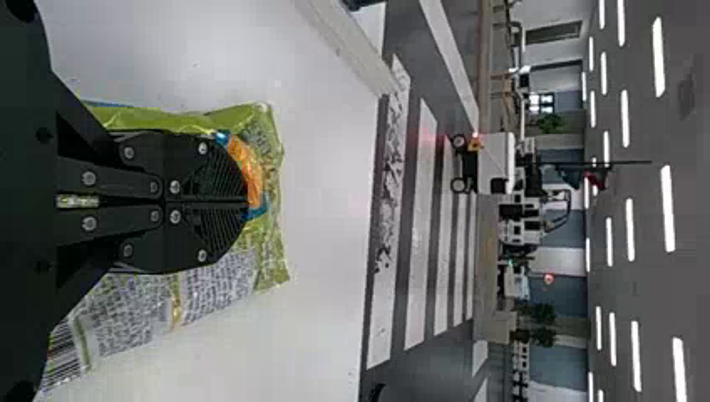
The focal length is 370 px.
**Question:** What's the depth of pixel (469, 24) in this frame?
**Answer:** Around 5.69 metres.

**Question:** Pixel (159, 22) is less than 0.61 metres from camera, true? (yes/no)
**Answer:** yes

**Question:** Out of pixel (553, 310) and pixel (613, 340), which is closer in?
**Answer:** The closer one is pixel (613, 340).

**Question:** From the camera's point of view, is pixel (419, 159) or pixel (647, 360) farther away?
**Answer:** Pixel (647, 360) is the more distant one.

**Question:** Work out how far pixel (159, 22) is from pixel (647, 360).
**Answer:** roughly 8.17 metres

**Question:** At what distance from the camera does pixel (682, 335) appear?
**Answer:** The depth is 4.69 metres.

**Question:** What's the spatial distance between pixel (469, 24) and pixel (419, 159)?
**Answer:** Looks like 3.56 metres.

